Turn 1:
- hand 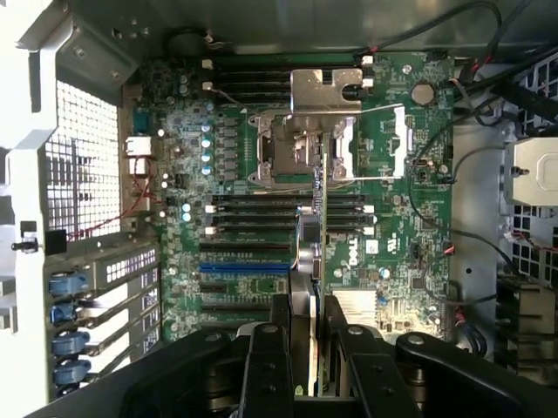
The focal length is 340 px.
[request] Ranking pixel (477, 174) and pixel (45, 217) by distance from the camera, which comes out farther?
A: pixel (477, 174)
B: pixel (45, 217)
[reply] A
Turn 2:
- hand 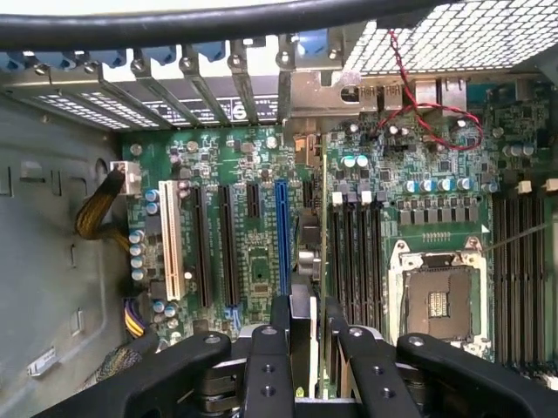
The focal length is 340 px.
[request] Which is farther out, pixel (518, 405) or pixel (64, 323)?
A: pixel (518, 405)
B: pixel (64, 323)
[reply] B
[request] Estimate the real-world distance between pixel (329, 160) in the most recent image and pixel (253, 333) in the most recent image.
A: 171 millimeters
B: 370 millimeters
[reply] A
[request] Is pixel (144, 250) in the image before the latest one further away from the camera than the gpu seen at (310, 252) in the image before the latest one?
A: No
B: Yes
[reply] B
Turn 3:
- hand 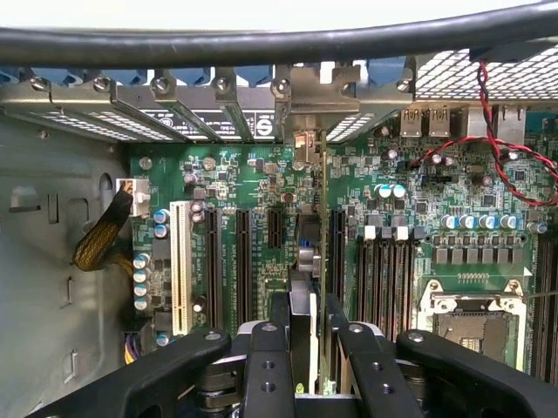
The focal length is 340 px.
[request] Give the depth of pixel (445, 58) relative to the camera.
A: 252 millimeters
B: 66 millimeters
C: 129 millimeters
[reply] C
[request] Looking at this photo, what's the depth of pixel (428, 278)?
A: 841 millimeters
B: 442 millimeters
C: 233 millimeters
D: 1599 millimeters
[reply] C
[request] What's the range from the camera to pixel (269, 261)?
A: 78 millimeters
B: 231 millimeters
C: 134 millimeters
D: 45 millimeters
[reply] B
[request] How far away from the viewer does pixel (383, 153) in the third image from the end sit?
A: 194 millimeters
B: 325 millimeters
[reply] B
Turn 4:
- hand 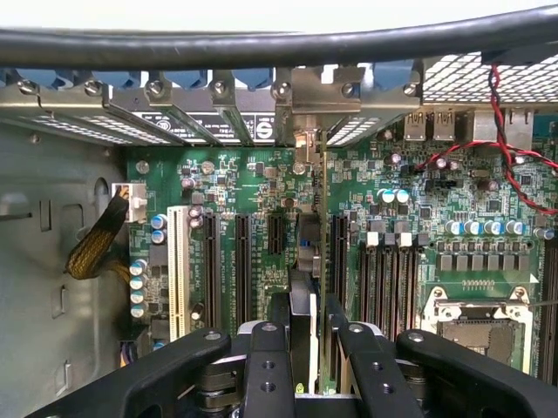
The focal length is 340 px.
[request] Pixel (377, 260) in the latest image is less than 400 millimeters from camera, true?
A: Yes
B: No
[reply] A
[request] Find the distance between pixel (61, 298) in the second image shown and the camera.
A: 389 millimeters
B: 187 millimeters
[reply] B
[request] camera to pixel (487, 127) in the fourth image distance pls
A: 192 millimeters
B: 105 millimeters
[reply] A
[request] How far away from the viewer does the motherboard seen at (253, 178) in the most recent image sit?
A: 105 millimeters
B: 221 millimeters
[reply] B
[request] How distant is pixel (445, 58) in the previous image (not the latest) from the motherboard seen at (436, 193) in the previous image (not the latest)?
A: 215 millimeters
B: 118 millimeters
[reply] B
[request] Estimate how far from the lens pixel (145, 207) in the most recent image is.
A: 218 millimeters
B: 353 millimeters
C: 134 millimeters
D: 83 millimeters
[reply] A
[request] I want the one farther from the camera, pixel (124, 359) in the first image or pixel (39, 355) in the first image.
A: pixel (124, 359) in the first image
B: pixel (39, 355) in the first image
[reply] A
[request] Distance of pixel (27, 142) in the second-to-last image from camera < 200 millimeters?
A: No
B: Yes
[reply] B
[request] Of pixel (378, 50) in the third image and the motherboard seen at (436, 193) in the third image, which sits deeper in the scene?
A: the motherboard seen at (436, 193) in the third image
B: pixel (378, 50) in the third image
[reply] A
